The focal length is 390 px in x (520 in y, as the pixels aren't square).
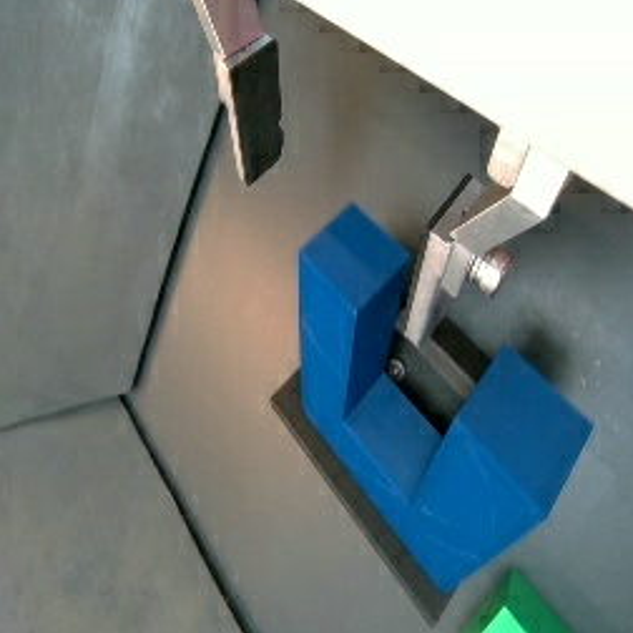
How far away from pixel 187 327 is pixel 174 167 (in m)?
0.097

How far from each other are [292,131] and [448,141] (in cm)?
10.4

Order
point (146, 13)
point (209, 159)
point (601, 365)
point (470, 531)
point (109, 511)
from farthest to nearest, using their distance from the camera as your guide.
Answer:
point (109, 511)
point (209, 159)
point (146, 13)
point (601, 365)
point (470, 531)

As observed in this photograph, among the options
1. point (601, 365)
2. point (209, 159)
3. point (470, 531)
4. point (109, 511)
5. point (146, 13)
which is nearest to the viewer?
point (470, 531)

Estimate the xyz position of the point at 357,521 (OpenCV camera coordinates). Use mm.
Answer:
(21, 79, 201)

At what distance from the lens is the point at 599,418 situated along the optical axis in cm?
17.4

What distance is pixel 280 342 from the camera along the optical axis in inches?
10.71

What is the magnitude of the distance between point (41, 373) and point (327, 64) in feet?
1.048

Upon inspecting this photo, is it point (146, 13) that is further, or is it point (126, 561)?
point (126, 561)

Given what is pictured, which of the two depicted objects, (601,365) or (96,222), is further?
(96,222)

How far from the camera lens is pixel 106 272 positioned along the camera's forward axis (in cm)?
32.3

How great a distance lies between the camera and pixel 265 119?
5.72 inches

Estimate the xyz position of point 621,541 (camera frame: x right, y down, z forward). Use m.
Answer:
(0.133, 0.074, 0.172)

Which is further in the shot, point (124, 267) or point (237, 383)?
point (124, 267)

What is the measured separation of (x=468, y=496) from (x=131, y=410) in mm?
339

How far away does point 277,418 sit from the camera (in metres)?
0.276

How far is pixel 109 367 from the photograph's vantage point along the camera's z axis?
1.155 feet

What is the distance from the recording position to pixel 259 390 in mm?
284

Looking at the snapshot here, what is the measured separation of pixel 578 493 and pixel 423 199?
130mm

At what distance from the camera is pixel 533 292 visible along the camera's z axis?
18.6 cm

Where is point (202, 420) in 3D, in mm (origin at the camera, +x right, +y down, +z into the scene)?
(-94, 64, 320)

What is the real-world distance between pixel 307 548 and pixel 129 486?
6.92 inches

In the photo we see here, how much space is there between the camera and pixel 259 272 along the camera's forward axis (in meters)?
0.280
